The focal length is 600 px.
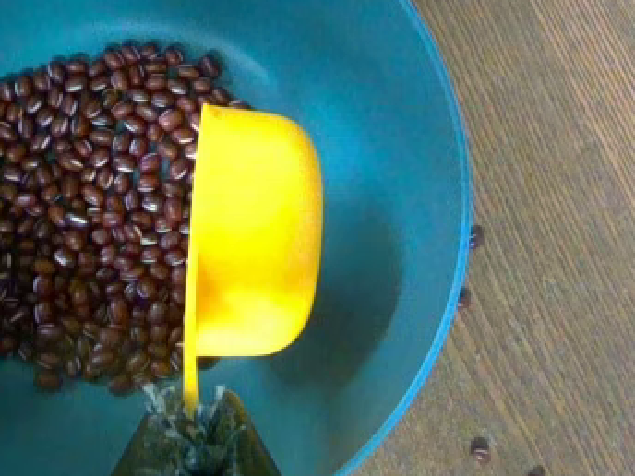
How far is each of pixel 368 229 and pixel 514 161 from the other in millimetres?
120

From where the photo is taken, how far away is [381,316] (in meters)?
0.166

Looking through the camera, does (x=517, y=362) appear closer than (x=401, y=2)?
No

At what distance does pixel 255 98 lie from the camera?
0.198 m

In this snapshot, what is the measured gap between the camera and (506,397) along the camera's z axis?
0.272 m

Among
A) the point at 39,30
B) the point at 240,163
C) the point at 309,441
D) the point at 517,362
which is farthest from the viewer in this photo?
the point at 517,362

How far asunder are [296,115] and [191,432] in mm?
134

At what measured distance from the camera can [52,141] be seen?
18.3 centimetres

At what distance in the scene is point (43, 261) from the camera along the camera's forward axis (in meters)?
0.178

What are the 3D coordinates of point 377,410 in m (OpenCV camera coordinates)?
(0.013, 0.041, 0.149)

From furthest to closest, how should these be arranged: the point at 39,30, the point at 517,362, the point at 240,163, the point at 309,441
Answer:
the point at 517,362 → the point at 39,30 → the point at 309,441 → the point at 240,163

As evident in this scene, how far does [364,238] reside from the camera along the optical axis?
0.181 metres

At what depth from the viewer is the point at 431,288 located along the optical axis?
155mm

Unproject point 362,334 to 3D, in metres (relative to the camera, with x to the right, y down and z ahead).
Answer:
(0.011, 0.026, 0.169)

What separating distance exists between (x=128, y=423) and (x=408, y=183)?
0.355 ft

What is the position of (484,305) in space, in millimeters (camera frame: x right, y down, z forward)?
(68, 28, 270)

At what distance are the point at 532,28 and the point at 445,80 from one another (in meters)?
0.152

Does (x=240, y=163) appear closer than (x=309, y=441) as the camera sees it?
Yes

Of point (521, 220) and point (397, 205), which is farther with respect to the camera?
point (521, 220)

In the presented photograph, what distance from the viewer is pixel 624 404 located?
0.286 meters

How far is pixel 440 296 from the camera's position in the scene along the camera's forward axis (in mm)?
152

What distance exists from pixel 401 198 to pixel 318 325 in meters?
0.047
